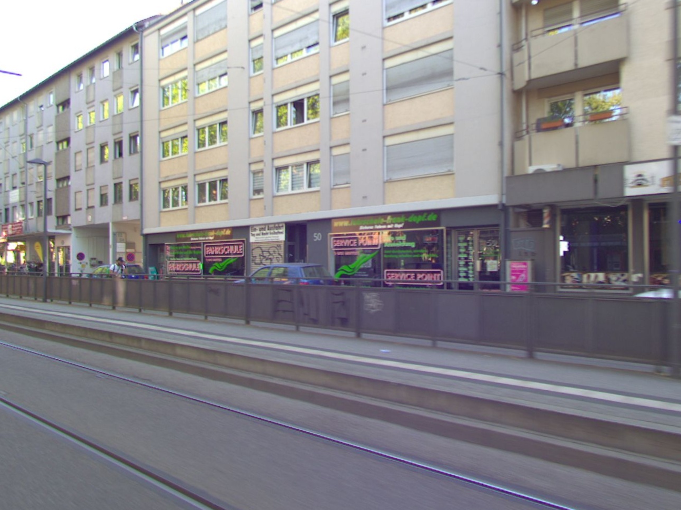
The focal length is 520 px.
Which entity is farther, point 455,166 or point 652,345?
point 455,166

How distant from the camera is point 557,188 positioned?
13429mm

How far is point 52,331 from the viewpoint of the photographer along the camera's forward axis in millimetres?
10668

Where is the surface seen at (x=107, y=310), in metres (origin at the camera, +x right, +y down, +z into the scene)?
(-6.37, 1.48, 14.29)

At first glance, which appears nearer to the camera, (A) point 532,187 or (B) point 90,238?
(A) point 532,187

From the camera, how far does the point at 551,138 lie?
49.0 feet

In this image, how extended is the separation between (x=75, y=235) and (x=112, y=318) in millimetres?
29913

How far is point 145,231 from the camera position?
99.5ft

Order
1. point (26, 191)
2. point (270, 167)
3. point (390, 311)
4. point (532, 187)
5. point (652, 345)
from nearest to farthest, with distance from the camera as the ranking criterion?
point (652, 345), point (390, 311), point (532, 187), point (270, 167), point (26, 191)

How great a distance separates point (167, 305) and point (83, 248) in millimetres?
30023

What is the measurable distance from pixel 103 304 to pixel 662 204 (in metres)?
15.1

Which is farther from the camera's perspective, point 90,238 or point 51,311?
point 90,238

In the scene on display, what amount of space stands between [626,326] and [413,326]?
2863 mm

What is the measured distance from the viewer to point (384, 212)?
62.7 feet

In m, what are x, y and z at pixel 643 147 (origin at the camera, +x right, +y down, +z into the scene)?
(7.90, -2.73, 13.69)

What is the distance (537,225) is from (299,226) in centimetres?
1064

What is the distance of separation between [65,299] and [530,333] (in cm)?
1441

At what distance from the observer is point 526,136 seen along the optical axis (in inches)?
608

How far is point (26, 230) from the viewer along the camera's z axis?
43610mm

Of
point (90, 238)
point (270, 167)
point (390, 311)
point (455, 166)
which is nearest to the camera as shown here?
point (390, 311)

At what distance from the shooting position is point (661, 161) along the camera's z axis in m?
11.8

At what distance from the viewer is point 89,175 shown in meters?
35.6

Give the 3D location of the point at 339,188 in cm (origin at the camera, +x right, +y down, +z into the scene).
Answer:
(-4, -257, 2081)
